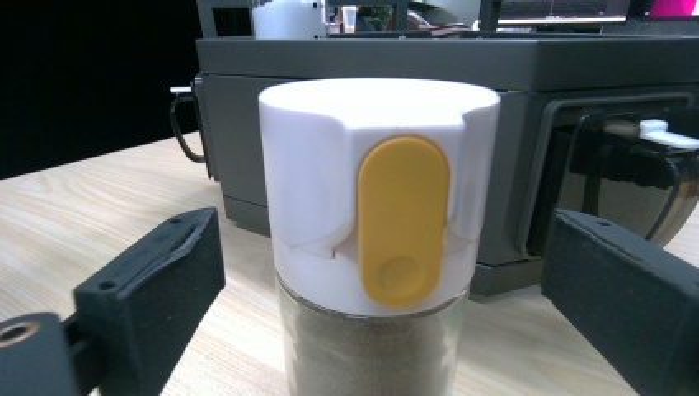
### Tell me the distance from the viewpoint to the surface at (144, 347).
6.2 centimeters

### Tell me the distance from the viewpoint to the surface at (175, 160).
44.4 centimeters

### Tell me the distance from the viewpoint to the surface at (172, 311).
7.1 centimeters

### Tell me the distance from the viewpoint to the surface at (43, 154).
104.5 centimeters

